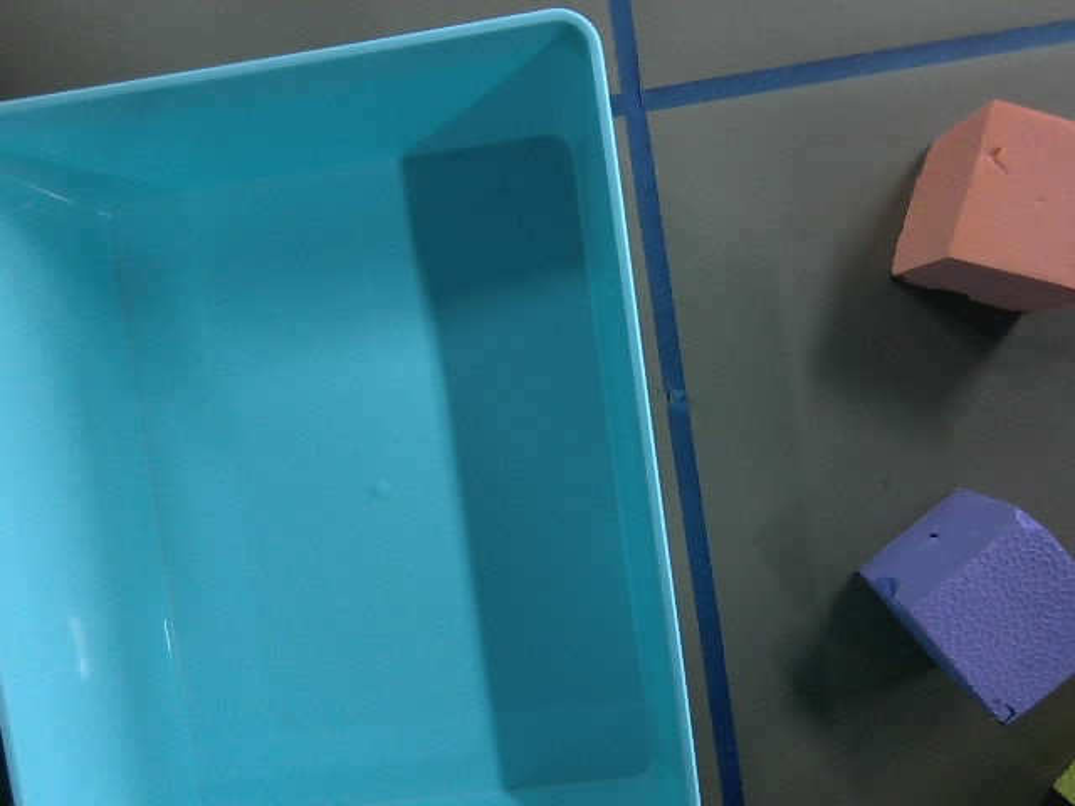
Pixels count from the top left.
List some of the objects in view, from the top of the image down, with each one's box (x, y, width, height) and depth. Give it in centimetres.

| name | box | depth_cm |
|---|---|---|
| blue plastic bin | [0, 12, 699, 794] | 36.8 |
| red foam block | [892, 101, 183, 210] | 29.5 |
| purple foam block | [860, 490, 215, 232] | 30.2 |

